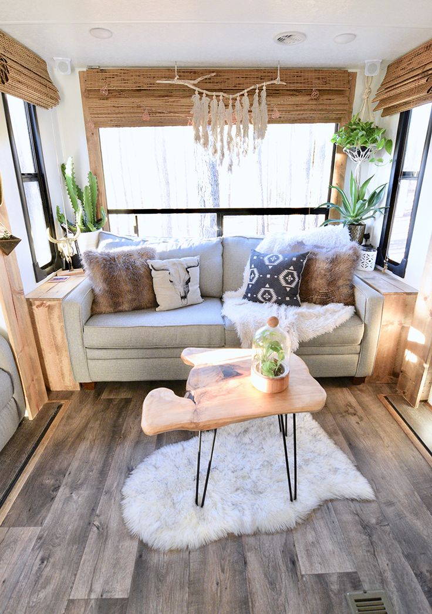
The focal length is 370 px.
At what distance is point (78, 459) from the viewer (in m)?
1.91

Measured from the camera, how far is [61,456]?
1934 millimetres

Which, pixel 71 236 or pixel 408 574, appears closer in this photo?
pixel 408 574

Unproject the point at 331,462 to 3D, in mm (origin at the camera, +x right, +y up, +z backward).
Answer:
(581, -778, -1839)

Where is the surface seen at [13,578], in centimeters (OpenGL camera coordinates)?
(-76, -101, -137)

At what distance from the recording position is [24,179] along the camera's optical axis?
2531mm

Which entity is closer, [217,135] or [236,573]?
[236,573]

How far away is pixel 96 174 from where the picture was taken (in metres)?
3.07

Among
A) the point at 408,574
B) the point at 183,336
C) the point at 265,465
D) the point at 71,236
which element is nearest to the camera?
the point at 408,574

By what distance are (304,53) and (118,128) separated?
5.03 ft

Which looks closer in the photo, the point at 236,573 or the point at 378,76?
the point at 236,573

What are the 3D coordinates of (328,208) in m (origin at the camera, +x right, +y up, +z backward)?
(1.00, 0.87, -3.25)

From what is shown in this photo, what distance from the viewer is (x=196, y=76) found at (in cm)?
281

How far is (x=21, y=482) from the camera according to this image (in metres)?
1.77

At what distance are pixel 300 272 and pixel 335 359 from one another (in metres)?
0.63

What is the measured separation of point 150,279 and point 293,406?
147 cm

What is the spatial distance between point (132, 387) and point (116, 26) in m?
2.18

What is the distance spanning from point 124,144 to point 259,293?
1.74 meters

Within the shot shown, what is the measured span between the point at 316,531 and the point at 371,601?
0.29 metres

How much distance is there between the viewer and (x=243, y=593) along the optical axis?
131 cm

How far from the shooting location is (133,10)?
6.03ft

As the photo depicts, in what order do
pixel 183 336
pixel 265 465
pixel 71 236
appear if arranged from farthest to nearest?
pixel 71 236, pixel 183 336, pixel 265 465

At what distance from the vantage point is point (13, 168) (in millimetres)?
2330
